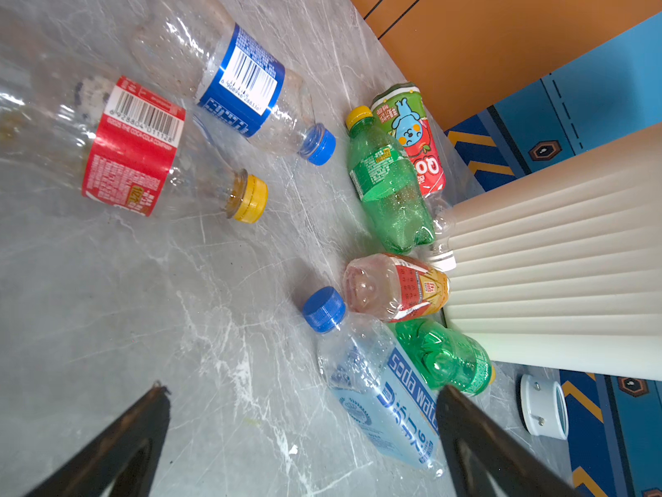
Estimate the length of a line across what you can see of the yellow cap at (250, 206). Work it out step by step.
Actual size ≈ 2.8 cm
Opposite edges: (245, 222), (261, 180)
Size in pixels = √((261 - 245)² + (222 - 180)²) = 45 px
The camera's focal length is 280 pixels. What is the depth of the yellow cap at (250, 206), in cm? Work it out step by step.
Distance from the camera = focal length · actual size / size in pixels = 280 · 2.8 / 45 = 17.4 cm
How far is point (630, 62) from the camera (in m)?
0.378
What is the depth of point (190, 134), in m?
0.147
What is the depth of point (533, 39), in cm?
38.7
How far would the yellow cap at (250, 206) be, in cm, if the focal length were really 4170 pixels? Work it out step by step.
Distance from the camera = focal length · actual size / size in pixels = 4170 · 2.8 / 45 = 259.5 cm
